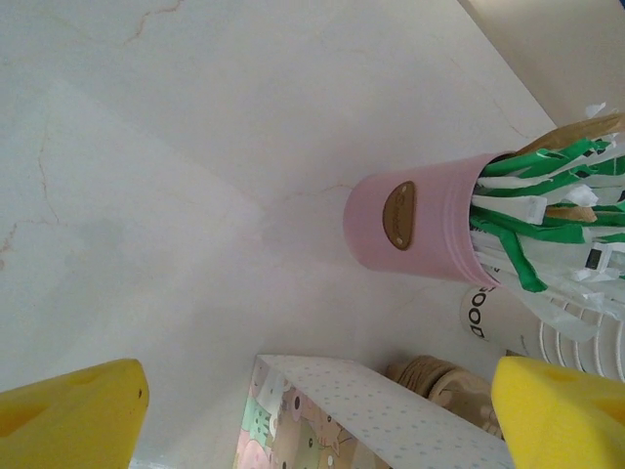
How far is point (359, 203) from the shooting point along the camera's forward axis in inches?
14.77

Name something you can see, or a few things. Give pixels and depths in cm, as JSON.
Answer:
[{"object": "white patterned paper bag", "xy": [357, 416], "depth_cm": 23.2}, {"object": "pink holder", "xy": [420, 227], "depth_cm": 30.0}]

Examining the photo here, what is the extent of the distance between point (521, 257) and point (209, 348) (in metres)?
0.252

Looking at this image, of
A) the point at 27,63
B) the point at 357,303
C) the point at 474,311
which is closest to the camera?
the point at 27,63

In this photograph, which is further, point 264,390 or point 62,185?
point 264,390

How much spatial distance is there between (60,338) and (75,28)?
0.229 meters

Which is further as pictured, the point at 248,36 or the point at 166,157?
the point at 248,36

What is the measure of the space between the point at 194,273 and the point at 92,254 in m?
0.078

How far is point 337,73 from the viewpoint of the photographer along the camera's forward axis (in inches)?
15.43

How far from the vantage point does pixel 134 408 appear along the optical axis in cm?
9.0

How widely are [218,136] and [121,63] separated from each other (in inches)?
3.56

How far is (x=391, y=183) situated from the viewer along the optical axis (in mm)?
347

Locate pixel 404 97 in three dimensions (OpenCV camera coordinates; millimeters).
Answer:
(104, -155, 435)

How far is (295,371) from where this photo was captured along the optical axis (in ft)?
1.002

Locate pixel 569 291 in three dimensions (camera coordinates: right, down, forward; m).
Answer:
(0.143, 0.032, 0.212)

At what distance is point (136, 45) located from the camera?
0.991 ft

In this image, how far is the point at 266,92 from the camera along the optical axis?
0.355 metres

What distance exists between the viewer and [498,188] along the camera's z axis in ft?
0.800
